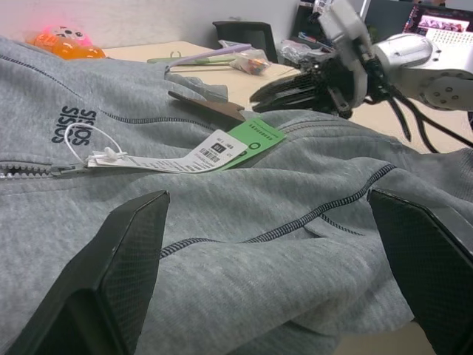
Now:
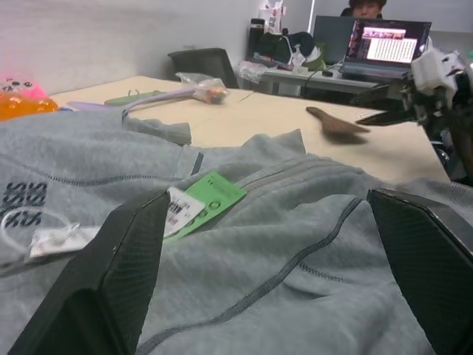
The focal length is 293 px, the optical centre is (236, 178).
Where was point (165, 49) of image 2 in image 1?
[211, 19]
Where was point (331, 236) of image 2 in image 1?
[357, 195]
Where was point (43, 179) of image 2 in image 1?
[93, 108]
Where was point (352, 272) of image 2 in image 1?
[372, 231]
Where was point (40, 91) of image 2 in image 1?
[89, 42]
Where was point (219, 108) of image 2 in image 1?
[258, 78]
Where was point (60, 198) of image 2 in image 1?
[107, 127]
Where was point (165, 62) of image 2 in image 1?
[208, 31]
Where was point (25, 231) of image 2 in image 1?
[75, 148]
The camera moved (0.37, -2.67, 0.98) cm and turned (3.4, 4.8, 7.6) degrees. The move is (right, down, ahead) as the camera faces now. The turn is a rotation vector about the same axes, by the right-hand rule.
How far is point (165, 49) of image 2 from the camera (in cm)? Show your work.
Same point in image 1: (211, 19)
Lens distortion: small
Corrected for the turn = (211, 19) rotated by (-3.4, -4.8, -7.6) degrees = (168, 45)
Parallax in y = 45 − 49 = -4 px, too small to triangulate
Estimated depth ≈ 89.3 cm
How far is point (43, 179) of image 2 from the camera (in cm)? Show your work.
Same point in image 1: (93, 108)
Lens distortion: small
Corrected for the turn = (93, 108) rotated by (-3.4, -4.8, -7.6) degrees = (56, 145)
Parallax in y = 145 − 179 = -34 px
Pixels from centre = 145 − 178 = -33 px
Depth = (focal length × move down − pixels from centre × move ahead) ÷ parallax = (293 × (-2.67) − (-33) × 0.98) ÷ (-34) = (-782.31 − (-32.34)) ÷ (-34) = -749.97 ÷ (-34) = 22.1 cm
